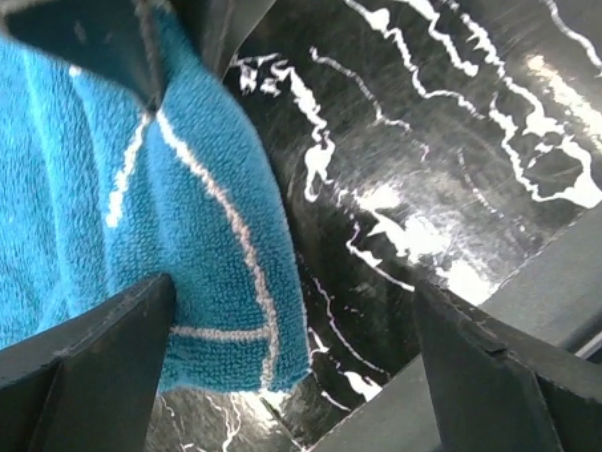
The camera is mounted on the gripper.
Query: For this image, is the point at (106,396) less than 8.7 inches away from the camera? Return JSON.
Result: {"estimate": true}
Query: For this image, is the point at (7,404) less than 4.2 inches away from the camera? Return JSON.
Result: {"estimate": true}
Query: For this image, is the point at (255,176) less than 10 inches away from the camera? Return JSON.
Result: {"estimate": true}
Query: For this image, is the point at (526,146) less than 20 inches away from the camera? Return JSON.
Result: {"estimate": true}
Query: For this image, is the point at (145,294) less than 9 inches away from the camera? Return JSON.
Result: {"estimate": true}
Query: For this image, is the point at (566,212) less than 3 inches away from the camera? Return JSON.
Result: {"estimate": false}
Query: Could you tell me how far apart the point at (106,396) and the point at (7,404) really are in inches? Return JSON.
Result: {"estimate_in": 1.4}
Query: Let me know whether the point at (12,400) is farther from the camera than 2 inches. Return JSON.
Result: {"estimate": true}
